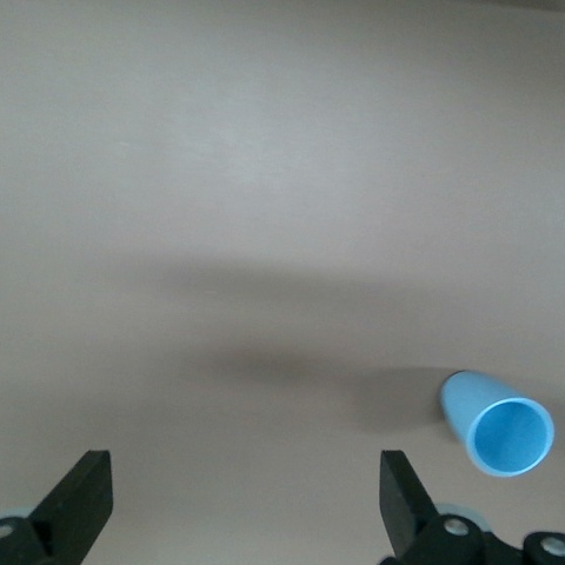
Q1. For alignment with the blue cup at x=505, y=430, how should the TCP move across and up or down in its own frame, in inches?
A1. right: 9.9 in, down: 4.5 in

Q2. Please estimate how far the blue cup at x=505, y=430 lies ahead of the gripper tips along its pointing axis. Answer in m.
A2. ~0.302 m

